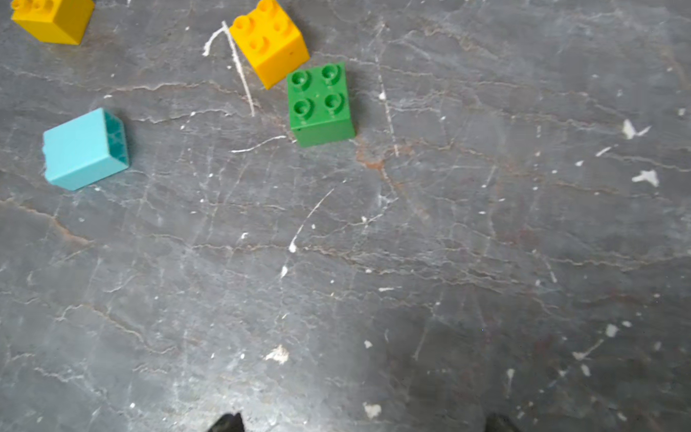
How far away from the viewer does the point at (26, 320) sit in cm?
Answer: 20.3 centimeters
Of the point at (98, 392) and the point at (106, 203), which is a longer way from the camera?
Answer: the point at (106, 203)
Is the point at (321, 129) nearer than 27 centimeters to the camera or not? (Y/N)
Answer: Y
How far are the point at (106, 203) and the point at (105, 263) from each other in cm?
Answer: 3.4 centimeters
Length of the straight line joining the point at (26, 320) and the point at (667, 423) in cm?
Answer: 32.3 centimeters
Report the depth value at the point at (135, 236). (Unit: cm)
Answer: 20.4 centimeters
Give me the range from the camera to the point at (667, 423). (Unit: cm)
Answer: 13.2 centimeters
